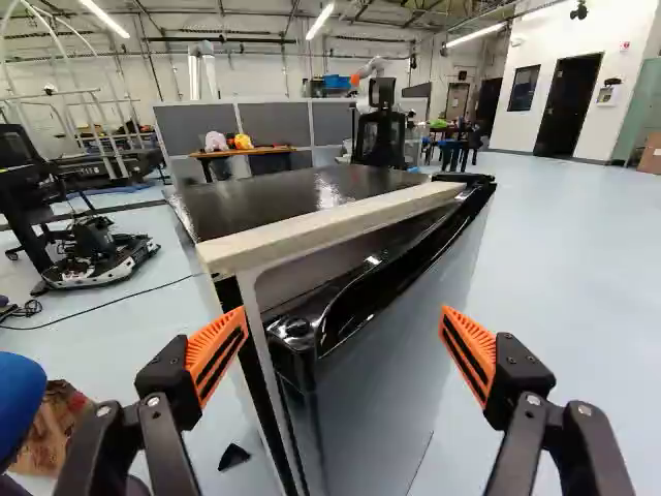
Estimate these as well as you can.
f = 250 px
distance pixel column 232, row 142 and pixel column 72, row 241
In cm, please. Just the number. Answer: 160
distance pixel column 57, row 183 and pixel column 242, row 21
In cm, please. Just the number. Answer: 556
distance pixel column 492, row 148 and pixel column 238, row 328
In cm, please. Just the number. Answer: 847
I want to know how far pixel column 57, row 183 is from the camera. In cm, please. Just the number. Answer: 203
